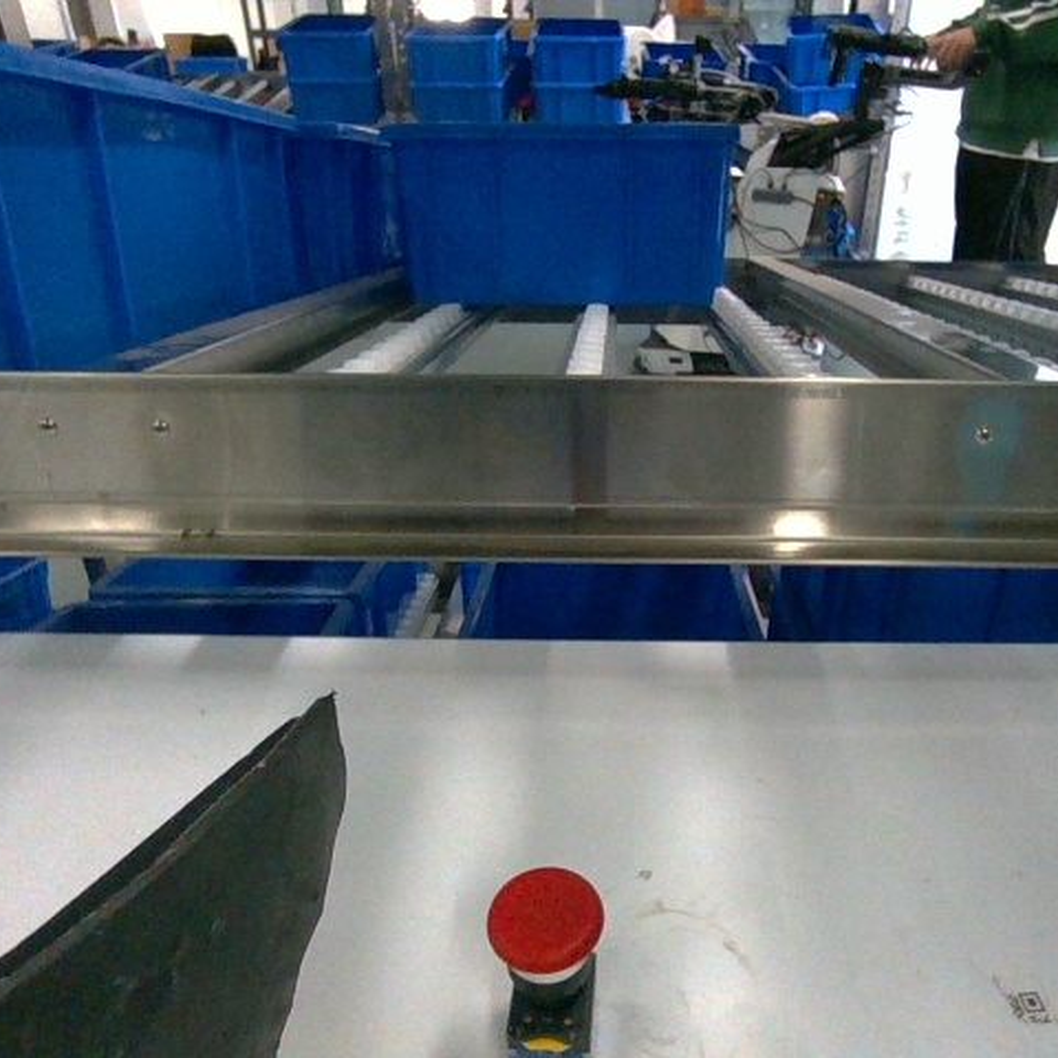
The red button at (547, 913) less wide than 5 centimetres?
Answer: yep
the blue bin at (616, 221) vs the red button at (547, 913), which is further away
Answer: the blue bin
